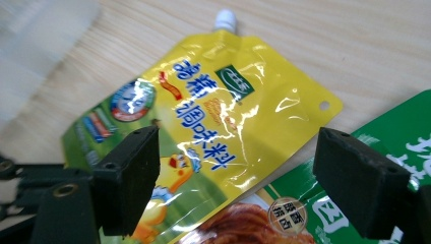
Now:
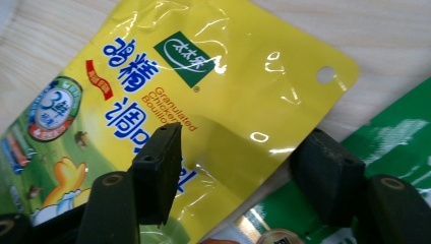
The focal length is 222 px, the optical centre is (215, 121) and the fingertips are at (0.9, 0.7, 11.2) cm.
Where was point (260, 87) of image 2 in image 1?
[283, 108]
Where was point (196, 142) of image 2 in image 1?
[237, 137]
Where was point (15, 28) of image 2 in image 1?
[91, 36]
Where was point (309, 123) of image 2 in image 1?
[311, 132]
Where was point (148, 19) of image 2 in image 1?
[211, 53]
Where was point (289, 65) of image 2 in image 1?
[302, 97]
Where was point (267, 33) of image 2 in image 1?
[290, 76]
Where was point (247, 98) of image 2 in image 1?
[274, 113]
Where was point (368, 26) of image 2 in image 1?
[350, 80]
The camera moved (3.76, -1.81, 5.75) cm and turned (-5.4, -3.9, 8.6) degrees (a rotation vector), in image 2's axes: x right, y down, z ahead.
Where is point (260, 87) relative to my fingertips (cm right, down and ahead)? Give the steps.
In image 1: (283, 108)
Lens distortion: small
Without the rotation = (283, 108) rotated by (5.4, 3.9, -8.6) degrees = (296, 75)
Disparity in x = 296 − 260 = 36 px
Pixels from centre = 296 − 215 = 81 px
Depth = (focal length × move right − pixels from centre × move ahead) / disparity = (222 × 3.76 − 81 × 5.75) / 36 = (834.72 − 465.75) / 36 = 368.97 / 36 = 10.2 cm
Right of the camera = (x − centre x) × depth / focal length = (260 − 215) × 10.2 / 222 = 2.1 cm
Down from the camera = (y − centre y) × depth / focal length = (87 − 121) × 10.2 / 222 = -1.6 cm
Offset = (right, down, depth) − fingertips = (2.1, -1.6, 10.2) − (0.9, 0.7, 11.2) = (1.2, -2.3, -1.0) cm
Between the fingers? no
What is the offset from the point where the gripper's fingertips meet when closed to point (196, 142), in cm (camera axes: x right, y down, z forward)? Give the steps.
In image 1: (237, 137)
Lens distortion: small
Without the rotation = (237, 137) rotated by (5.4, 3.9, -8.6) degrees = (253, 112)
Disparity in x = 253 − 196 = 57 px
Pixels from centre = 253 − 215 = 38 px
Depth = (focal length × move right − pixels from centre × move ahead) / disparity = (222 × 3.76 − 38 × 5.75) / 57 = (834.72 − 218.5) / 57 = 616.22 / 57 = 10.8 cm
Right of the camera = (x − centre x) × depth / focal length = (196 − 215) × 10.8 / 222 = -0.9 cm
Down from the camera = (y − centre y) × depth / focal length = (142 − 121) × 10.8 / 222 = 1.0 cm
Offset = (right, down, depth) − fingertips = (-0.9, 1.0, 10.8) − (0.9, 0.7, 11.2) = (-1.8, 0.3, -0.4) cm
Between the fingers? yes
